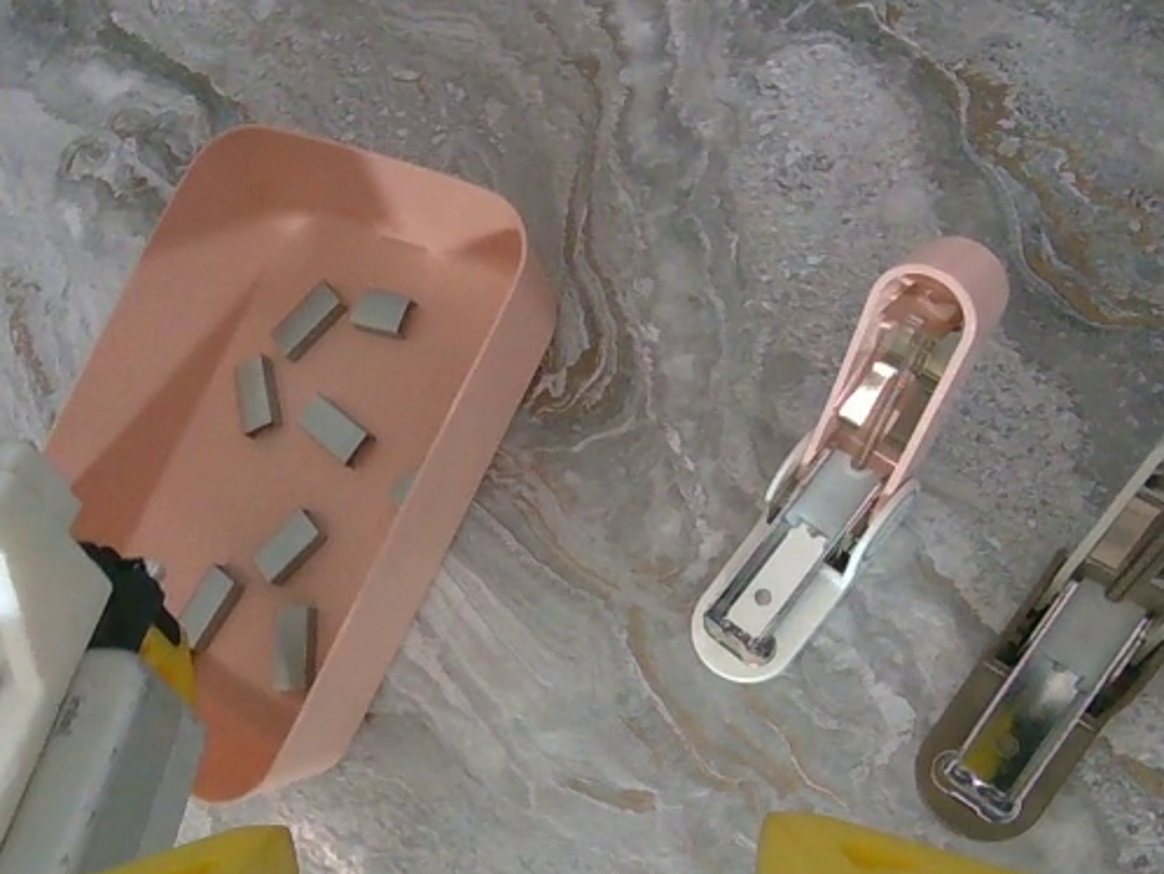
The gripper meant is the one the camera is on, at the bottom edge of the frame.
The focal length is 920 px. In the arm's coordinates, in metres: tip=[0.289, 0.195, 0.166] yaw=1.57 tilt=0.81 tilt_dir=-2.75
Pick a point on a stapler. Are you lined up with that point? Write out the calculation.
Stapler: pixel (847, 484)
Going straight down, the gripper lands at: (747, 816)
Offset right in the image ≈ 0.034 m
Offset up in the image ≈ 0.075 m
Image right, in the arm's axes = (cos(yaw), sin(yaw)) = (cos(1.57), sin(1.57)) = (0.001, 1.000)
Image up, in the arm's axes = (-sin(yaw), cos(yaw)) = (-1.000, 0.001)
Move = offset right × image right + offset up × image up = 0.034 × (0.001, 1.000) + 0.075 × (-1.000, 0.001) = (-0.075, 0.034) m
Goal = tip + move = (0.289, 0.195) + (-0.075, 0.034) = (0.214, 0.229) m
Length of the move = √((-0.075)² + 0.034²) = 0.082 m
Lined up (within 0.02 m)? 0.082 ≥ 0.02, so no
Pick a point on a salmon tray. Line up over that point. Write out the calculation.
Salmon tray: pixel (473, 396)
Going straight down, the gripper lands at: (747, 816)
Offset right in the image ≈ -0.055 m
Offset up in the image ≈ 0.106 m
Image right, in the arm's axes = (cos(yaw), sin(yaw)) = (cos(1.57), sin(1.57)) = (0.001, 1.000)
Image up, in the arm's axes = (-sin(yaw), cos(yaw)) = (-1.000, 0.001)
Move = offset right × image right + offset up × image up = -0.055 × (0.001, 1.000) + 0.106 × (-1.000, 0.001) = (-0.106, -0.055) m
Goal = tip + move = (0.289, 0.195) + (-0.106, -0.055) = (0.183, 0.140) m
Length of the move = √((-0.106)² + (-0.055)²) = 0.119 m
Lined up before the move (within 0.02 m)? 0.119 ≥ 0.02, so no
